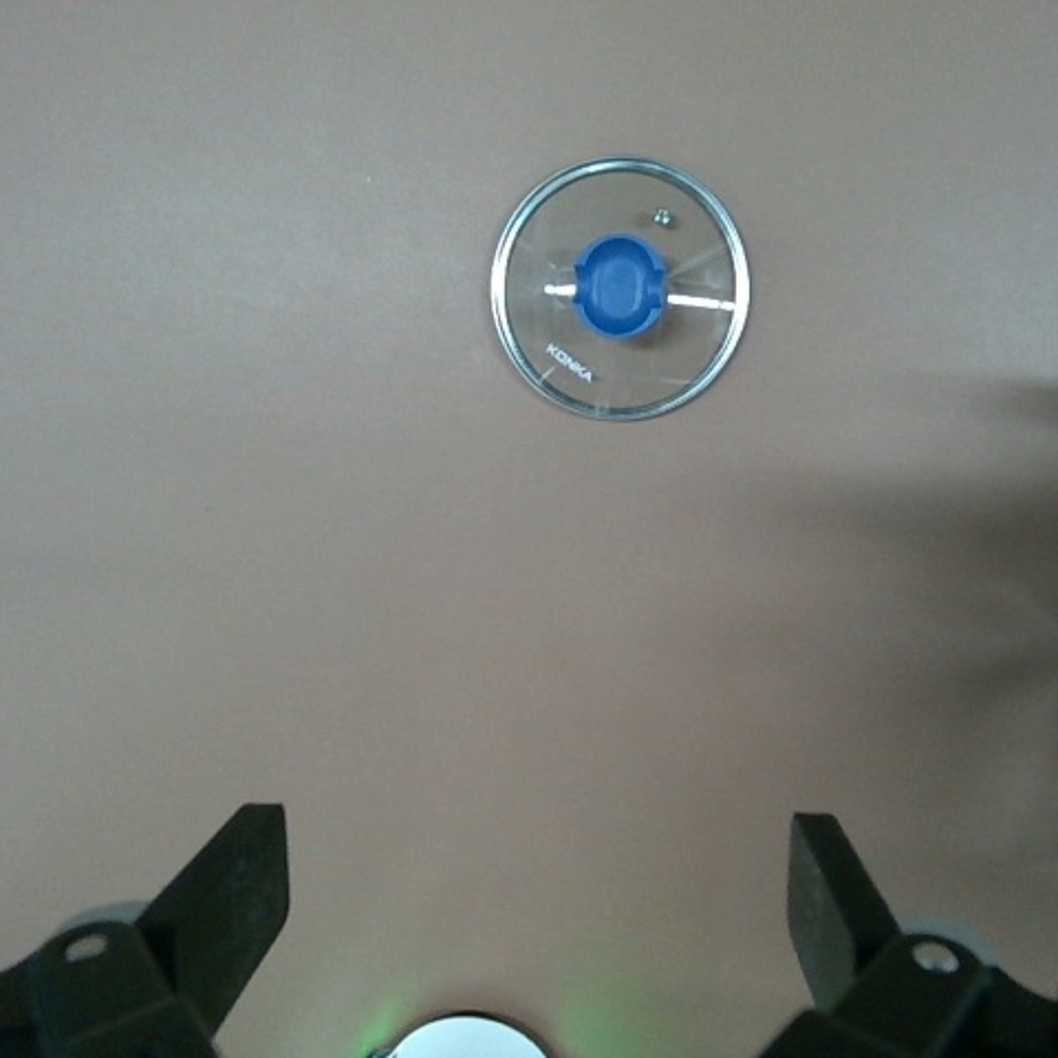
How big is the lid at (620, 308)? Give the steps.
Real span ≈ 17.1 cm
Edge pixels: (620, 157), (620, 417)
Apparent span = 417 − 157 = 260 px
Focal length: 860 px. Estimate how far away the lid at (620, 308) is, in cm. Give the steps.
Distance = focal length × real span / apparent span = 860 × 17.1 / 260 = 56.6 cm
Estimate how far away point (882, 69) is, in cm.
54.9
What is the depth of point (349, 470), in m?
0.61
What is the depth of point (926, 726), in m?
0.64
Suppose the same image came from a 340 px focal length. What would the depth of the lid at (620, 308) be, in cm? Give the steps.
Distance = focal length × real span / apparent span = 340 × 17.1 / 260 = 22.4 cm
